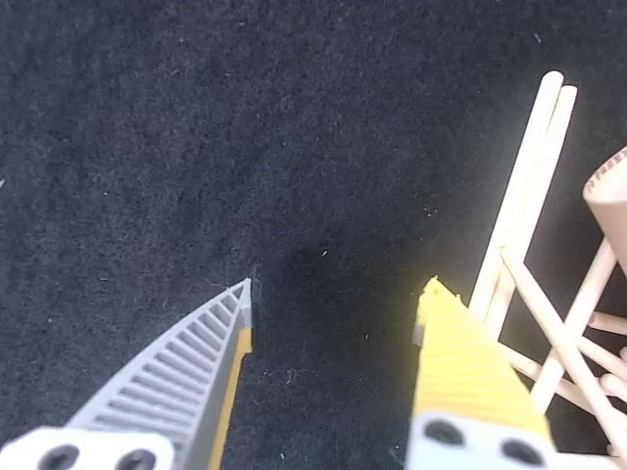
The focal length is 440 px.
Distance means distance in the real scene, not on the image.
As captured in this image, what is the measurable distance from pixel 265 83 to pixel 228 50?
14mm

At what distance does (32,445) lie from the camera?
69 millimetres

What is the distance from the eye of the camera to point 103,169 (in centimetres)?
13.5

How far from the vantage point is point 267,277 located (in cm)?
14.2

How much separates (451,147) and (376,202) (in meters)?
0.029

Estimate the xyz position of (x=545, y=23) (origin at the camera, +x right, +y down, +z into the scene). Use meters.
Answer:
(0.074, -0.063, 0.136)

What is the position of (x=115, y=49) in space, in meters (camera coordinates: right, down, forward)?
(-0.055, -0.053, 0.131)

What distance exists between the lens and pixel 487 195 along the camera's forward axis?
5.58 inches

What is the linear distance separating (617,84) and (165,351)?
0.153 meters

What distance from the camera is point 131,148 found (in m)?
0.135

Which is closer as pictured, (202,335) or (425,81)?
(202,335)

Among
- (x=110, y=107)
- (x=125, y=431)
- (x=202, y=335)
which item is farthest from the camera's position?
(x=110, y=107)

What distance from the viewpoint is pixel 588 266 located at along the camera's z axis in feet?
0.480

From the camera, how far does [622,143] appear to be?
14.1cm

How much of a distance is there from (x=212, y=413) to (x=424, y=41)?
0.118 metres

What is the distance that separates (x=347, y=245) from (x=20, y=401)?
11.7cm

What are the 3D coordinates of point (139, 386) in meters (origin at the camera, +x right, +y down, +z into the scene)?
(-0.032, 0.031, 0.087)

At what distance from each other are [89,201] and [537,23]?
5.79 inches

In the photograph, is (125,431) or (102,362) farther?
(102,362)

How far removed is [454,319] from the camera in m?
0.110

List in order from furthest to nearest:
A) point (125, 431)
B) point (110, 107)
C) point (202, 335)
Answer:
point (110, 107), point (202, 335), point (125, 431)

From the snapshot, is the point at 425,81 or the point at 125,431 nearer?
the point at 125,431

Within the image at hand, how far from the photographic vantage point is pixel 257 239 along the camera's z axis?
0.140 meters
